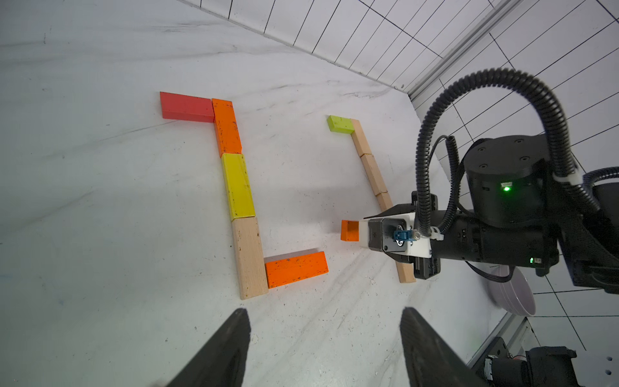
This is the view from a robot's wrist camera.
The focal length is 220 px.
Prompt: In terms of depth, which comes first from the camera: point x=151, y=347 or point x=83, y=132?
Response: Point x=151, y=347, by the look of it.

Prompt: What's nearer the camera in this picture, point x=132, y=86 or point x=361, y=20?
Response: It looks like point x=132, y=86 is nearer.

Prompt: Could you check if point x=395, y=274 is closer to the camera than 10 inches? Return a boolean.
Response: false

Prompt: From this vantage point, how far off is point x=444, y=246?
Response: It's roughly 10.1 inches from the lens.

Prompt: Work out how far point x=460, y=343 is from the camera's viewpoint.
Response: The depth is 17.0 inches.

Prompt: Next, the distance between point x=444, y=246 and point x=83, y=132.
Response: About 16.3 inches apart.

